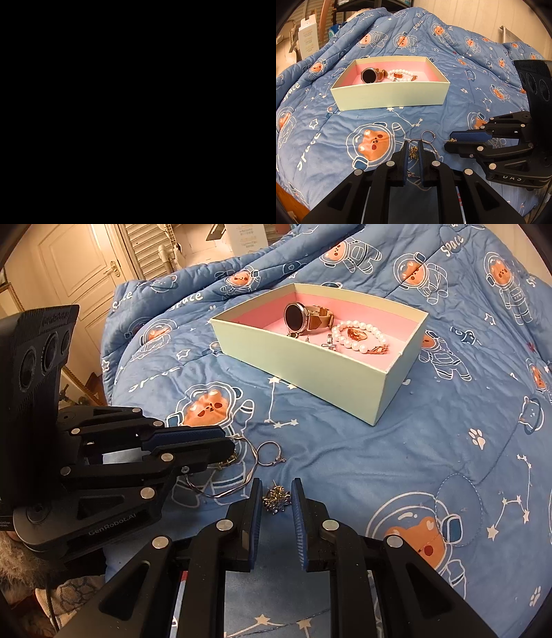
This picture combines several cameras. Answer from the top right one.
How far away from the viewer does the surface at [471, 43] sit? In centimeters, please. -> Roughly 39.9 centimeters from the viewpoint.
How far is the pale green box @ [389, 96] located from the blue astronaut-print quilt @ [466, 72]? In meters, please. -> Approximately 0.308 meters.
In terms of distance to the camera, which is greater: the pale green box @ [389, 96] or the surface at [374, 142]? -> The pale green box @ [389, 96] is further away.
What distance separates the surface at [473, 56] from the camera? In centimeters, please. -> 42.3 centimeters, roughly.
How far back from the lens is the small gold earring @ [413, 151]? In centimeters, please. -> 12.8 centimeters from the camera.
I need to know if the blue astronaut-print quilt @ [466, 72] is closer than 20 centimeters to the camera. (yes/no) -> no
